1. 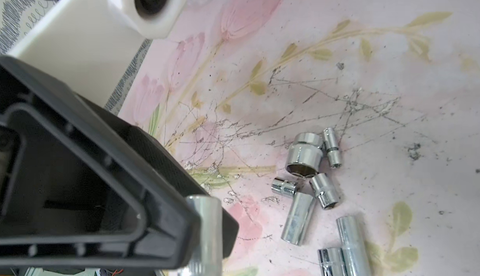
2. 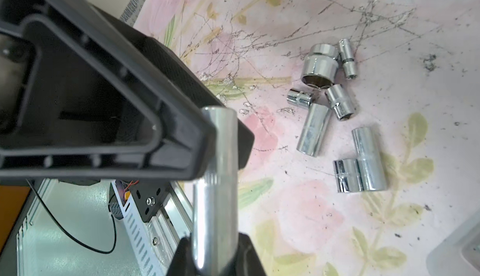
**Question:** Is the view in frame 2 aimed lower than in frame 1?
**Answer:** yes

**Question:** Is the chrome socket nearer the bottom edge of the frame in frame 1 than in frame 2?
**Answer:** yes

